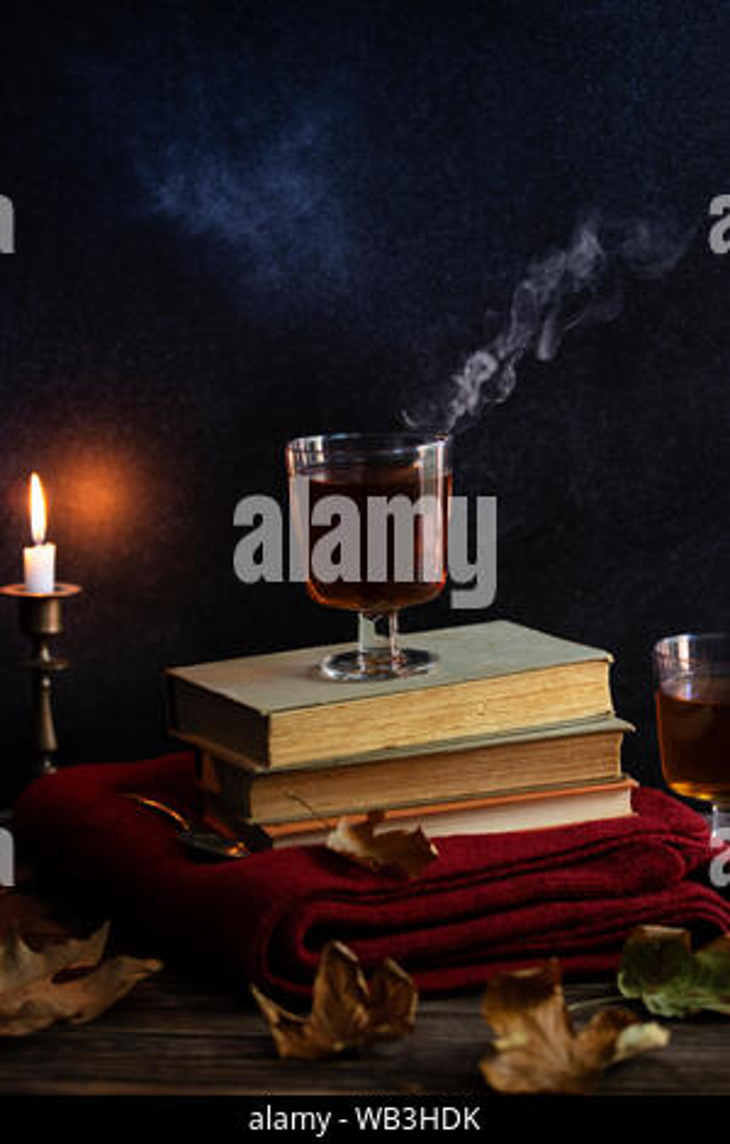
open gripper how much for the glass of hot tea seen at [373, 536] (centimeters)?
6.9 cm
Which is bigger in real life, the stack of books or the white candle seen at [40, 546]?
the stack of books
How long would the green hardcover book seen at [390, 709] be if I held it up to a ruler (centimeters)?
19.7 cm
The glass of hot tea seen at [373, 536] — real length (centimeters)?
11.3 cm
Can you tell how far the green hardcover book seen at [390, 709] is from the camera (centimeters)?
107.2 cm
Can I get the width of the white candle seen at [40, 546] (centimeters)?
1.6 cm
